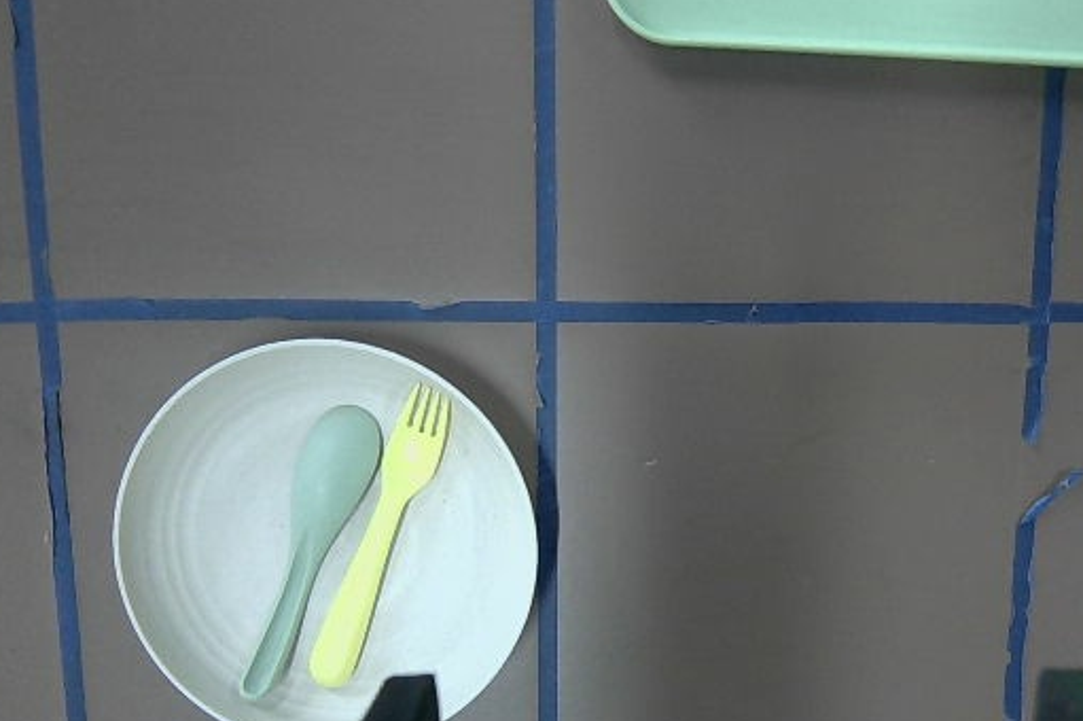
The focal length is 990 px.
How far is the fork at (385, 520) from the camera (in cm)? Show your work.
Physical size ~ 15.6 cm
Edges: (319, 683), (438, 392)
Apparent size = sqrt((438 - 319)**2 + (683 - 392)**2) = 314 px
Distance from the camera = focal length * physical size / apparent size = 990 * 15.6 / 314 = 49.2 cm
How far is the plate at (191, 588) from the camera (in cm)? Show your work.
Physical size ~ 20.1 cm
Edges: (124, 603), (523, 479)
Apparent size = sqrt((523 - 124)**2 + (603 - 479)**2) = 418 px
Distance from the camera = focal length * physical size / apparent size = 990 * 20.1 / 418 = 47.6 cm
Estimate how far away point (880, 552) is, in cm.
49.4
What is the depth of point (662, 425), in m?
0.482
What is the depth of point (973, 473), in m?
0.488
